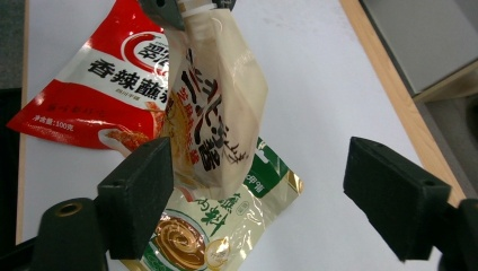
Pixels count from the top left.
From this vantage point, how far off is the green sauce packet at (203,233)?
232 mm.
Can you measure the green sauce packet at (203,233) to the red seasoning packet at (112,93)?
175 mm.
